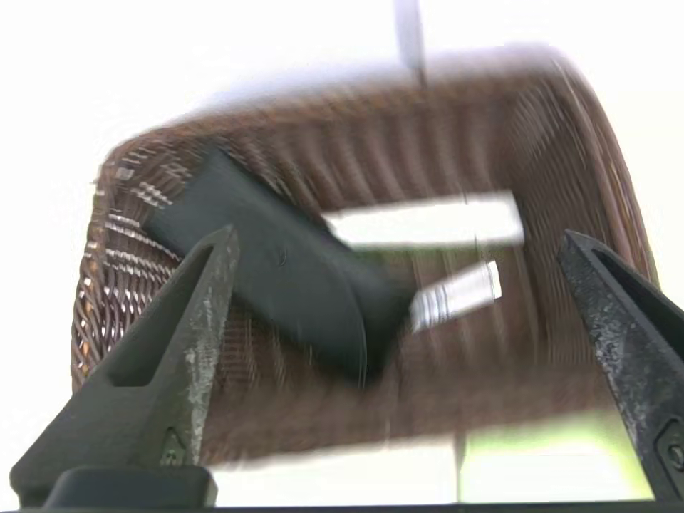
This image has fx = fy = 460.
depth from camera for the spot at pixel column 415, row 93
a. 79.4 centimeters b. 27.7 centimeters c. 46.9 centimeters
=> b
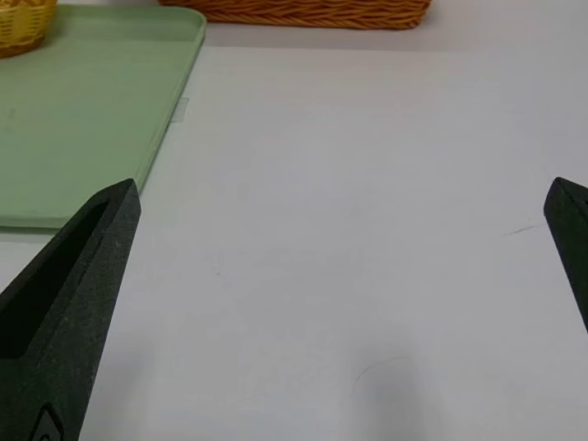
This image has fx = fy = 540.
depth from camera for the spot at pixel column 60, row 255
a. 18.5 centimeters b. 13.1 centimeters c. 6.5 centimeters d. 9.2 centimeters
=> d
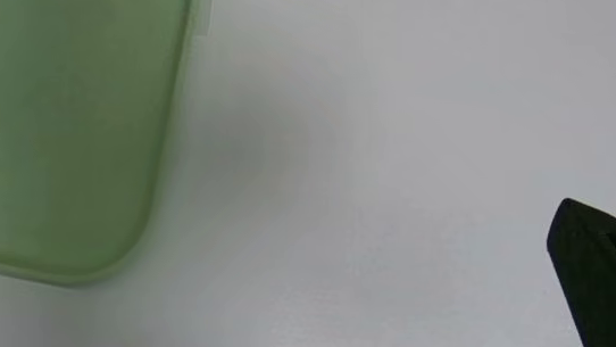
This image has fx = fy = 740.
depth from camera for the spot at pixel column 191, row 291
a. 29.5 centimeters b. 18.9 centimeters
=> a
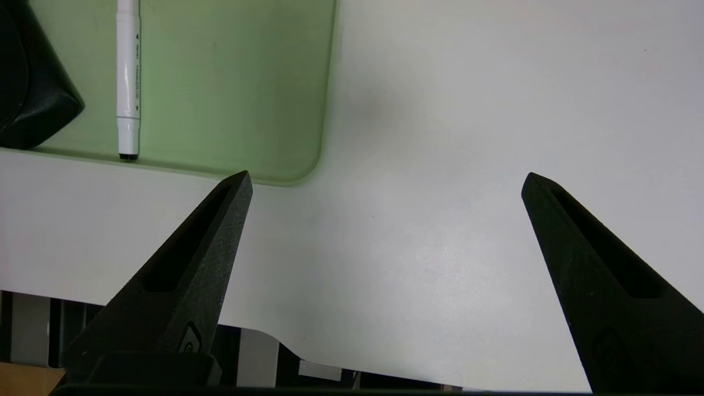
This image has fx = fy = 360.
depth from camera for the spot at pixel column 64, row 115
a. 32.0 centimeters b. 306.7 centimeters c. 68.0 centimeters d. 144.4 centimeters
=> a
